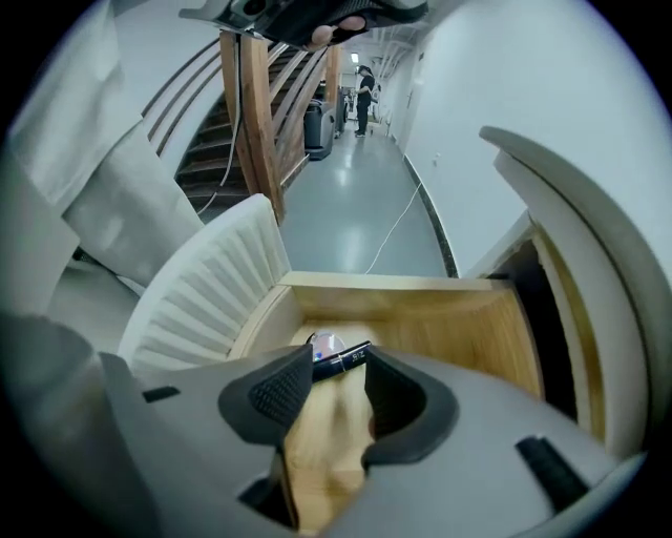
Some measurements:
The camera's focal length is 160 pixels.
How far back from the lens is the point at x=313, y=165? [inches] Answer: The distance between the lens and the point at x=313, y=165 is 65.1 inches.
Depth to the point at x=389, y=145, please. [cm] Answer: The distance from the camera to the point at x=389, y=145 is 246.3 centimetres.
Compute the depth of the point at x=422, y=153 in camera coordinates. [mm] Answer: In this image, the depth of the point at x=422, y=153 is roughly 1504 millimetres.
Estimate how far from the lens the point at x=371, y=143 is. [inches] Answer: The point at x=371, y=143 is at a depth of 95.1 inches.
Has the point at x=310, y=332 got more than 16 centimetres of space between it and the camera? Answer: yes
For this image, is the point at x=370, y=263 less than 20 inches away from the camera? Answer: no
